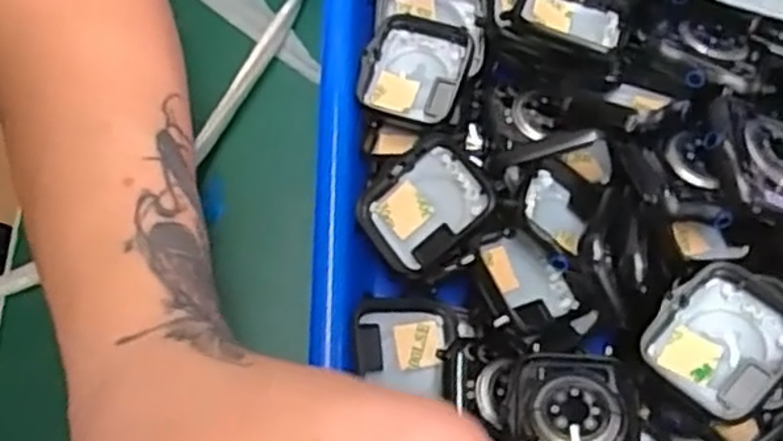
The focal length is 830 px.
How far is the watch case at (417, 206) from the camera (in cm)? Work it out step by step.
Edge pixels: (471, 162), (380, 253)
True span ~ 4.4 cm
Span in pixels = sqrt((471 - 380)**2 + (253 - 162)**2) = 129 px
Depth = focal length * true span / span in pixels = 830 * 4.4 / 129 = 28.3 cm
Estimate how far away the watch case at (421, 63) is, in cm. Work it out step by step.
Edge pixels: (364, 51), (465, 77)
True span ~ 3.9 cm
Span in pixels = sqrt((465 - 364)**2 + (77 - 51)**2) = 104 px
Depth = focal length * true span / span in pixels = 830 * 3.9 / 104 = 31.1 cm
